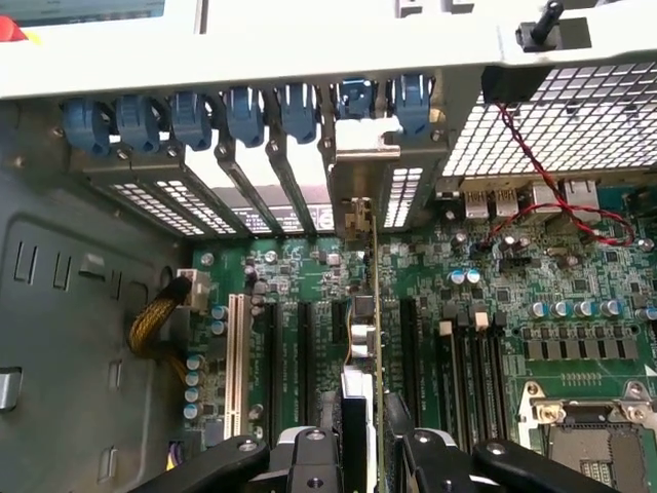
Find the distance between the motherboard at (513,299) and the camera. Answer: 240 millimetres.
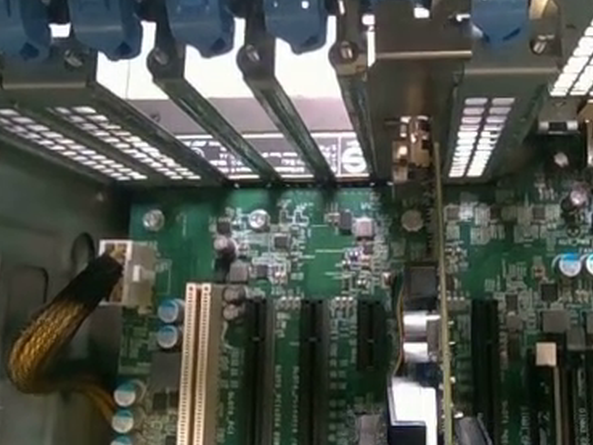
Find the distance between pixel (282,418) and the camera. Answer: 232 millimetres.
